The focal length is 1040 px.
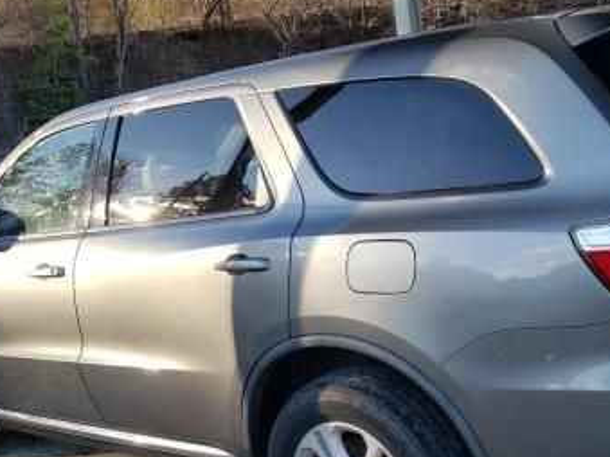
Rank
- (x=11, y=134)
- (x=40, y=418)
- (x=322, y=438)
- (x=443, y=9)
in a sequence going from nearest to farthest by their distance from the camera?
(x=322, y=438)
(x=40, y=418)
(x=11, y=134)
(x=443, y=9)

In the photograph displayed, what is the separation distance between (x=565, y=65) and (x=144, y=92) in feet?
5.97

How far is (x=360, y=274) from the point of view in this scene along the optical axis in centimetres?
312

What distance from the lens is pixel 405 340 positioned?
3.02 meters

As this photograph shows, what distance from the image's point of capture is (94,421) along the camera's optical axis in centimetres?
424

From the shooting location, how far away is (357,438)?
3.32 m

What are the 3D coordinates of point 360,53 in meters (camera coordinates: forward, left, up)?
(3.47, -0.19, 0.58)

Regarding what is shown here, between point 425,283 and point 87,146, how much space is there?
1.90 meters

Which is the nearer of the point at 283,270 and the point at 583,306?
the point at 583,306

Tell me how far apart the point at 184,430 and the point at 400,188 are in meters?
1.32

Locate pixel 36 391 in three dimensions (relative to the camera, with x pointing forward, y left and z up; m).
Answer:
(4.47, 1.15, -0.70)

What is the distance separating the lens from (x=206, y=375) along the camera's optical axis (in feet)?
12.0

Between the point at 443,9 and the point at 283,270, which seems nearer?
the point at 283,270

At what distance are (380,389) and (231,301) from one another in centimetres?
64

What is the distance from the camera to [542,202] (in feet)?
9.30

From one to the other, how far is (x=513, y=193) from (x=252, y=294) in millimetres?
975

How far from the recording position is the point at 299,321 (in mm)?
3284

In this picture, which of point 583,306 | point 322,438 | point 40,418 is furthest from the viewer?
point 40,418

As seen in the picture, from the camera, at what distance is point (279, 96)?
11.8 ft

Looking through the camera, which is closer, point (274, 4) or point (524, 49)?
point (524, 49)

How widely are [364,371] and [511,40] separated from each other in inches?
43.3

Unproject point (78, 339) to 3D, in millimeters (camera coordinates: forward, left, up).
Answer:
(4146, 899, -441)

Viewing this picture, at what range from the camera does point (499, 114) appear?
9.88ft
